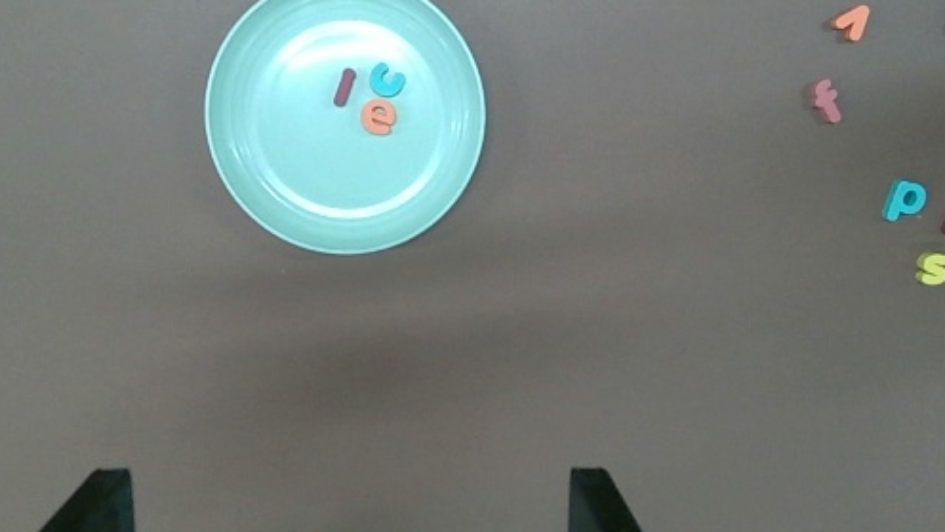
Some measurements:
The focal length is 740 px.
| lateral correction for the green plate at (290, 147) | left |
| gripper line to the green plate at (290, 147), vertical (wrist cam) | 7.1 cm up |
| end effector approach offset of the green plate at (290, 147) | 38.3 cm |
